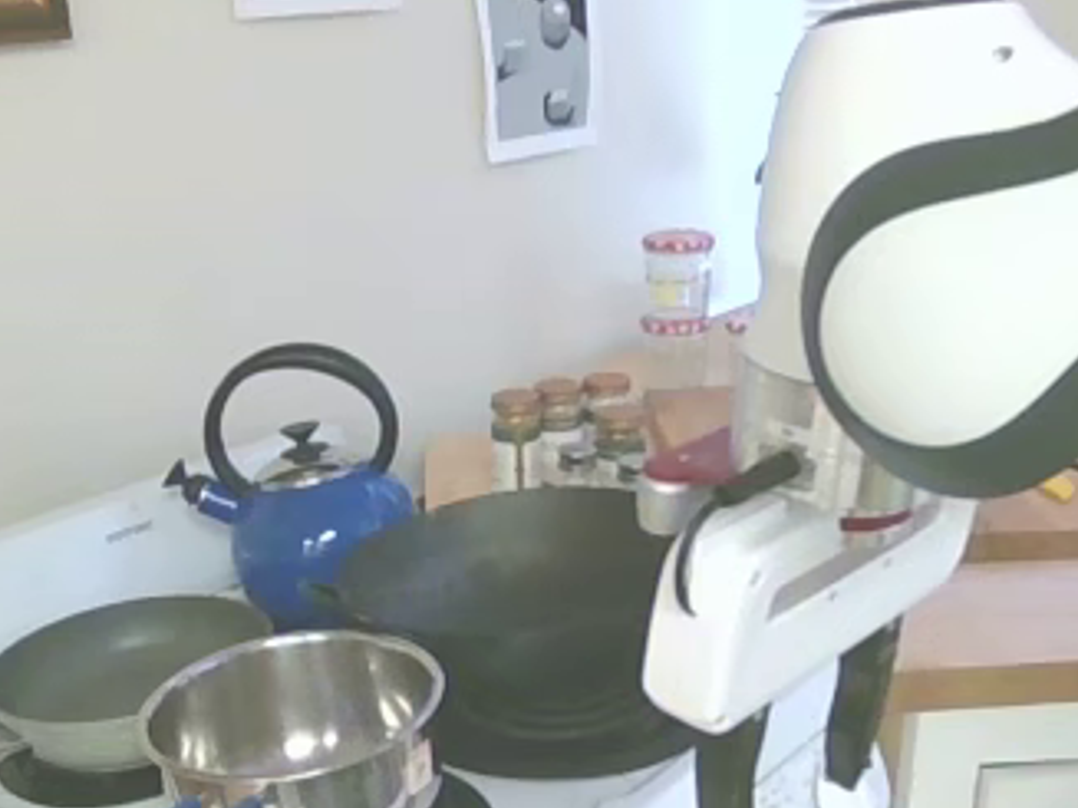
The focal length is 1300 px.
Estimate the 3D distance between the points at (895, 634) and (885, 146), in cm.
24.2
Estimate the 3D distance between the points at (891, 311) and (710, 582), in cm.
14.4
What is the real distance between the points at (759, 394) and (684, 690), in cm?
11.7
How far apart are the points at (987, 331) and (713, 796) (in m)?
0.28
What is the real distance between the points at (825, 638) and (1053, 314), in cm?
22.1
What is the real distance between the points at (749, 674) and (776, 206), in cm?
17.4
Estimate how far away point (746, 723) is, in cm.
52.1
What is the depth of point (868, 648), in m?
0.59
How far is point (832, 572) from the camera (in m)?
0.52
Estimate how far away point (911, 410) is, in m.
0.36
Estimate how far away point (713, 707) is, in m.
0.48
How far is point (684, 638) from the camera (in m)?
0.48
